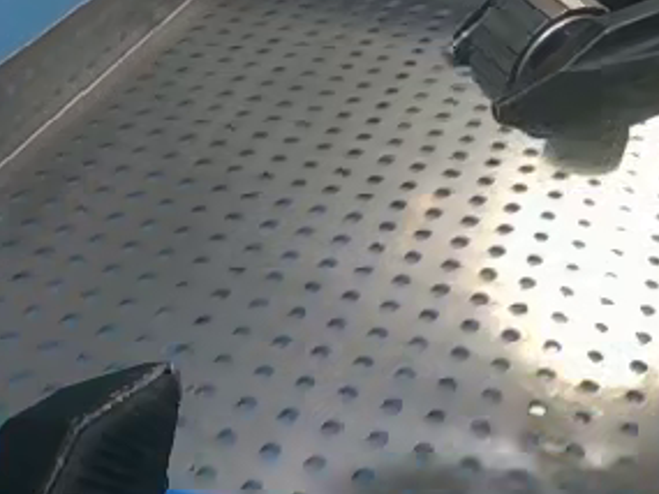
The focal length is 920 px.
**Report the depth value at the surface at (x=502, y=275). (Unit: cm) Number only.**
33.8

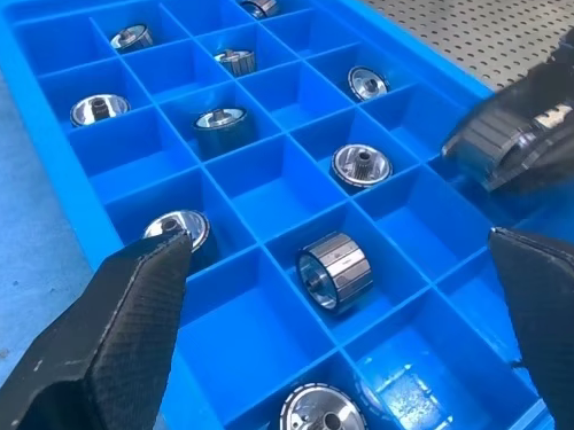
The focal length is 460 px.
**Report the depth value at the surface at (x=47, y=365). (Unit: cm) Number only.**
6.3

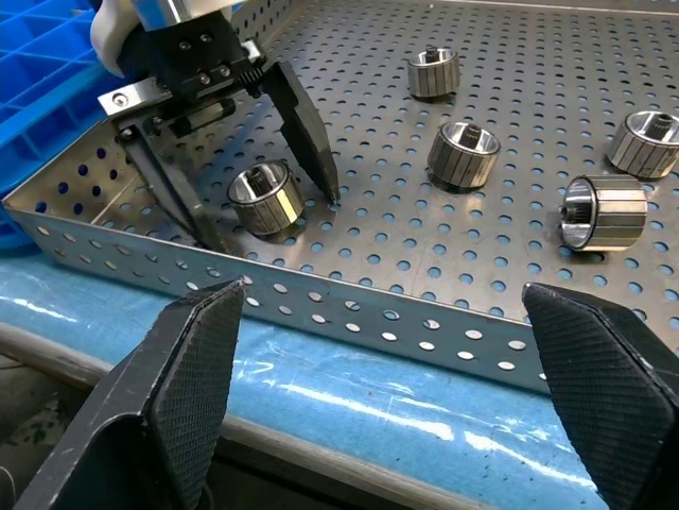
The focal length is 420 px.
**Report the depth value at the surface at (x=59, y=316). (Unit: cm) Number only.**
19.7

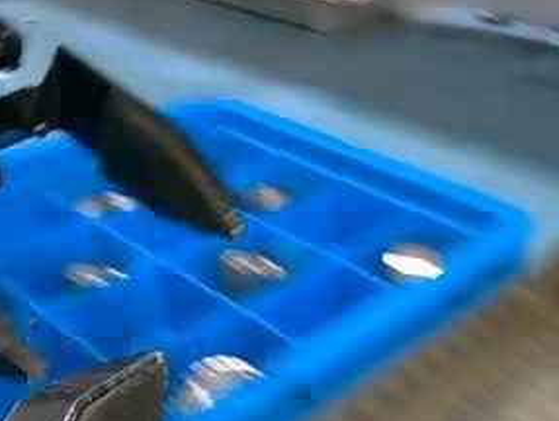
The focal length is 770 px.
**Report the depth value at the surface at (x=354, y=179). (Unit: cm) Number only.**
39.6

